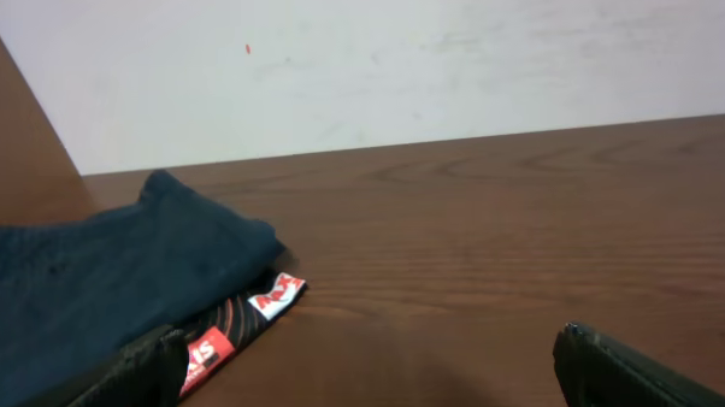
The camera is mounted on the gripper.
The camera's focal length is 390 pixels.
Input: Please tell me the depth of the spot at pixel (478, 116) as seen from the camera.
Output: Roughly 57.9 centimeters from the viewpoint.
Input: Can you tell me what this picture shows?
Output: A dark cloth lies partly over a black item with red and white patches on a brown wood-grain surface, with a pale wall-like area behind and dark gripper fingers at the lower edges.
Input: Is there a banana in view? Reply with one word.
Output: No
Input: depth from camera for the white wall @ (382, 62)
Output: Around 55.0 centimeters.
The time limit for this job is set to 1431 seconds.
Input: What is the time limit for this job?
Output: 1431 seconds
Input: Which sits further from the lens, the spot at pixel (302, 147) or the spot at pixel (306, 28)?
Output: That's the spot at pixel (302, 147).
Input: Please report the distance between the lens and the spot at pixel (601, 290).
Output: 31.0 centimeters, roughly.
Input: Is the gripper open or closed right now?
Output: The gripper is open.
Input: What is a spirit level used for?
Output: A spirit level is used to check whether a surface is perfectly horizontal or vertical.
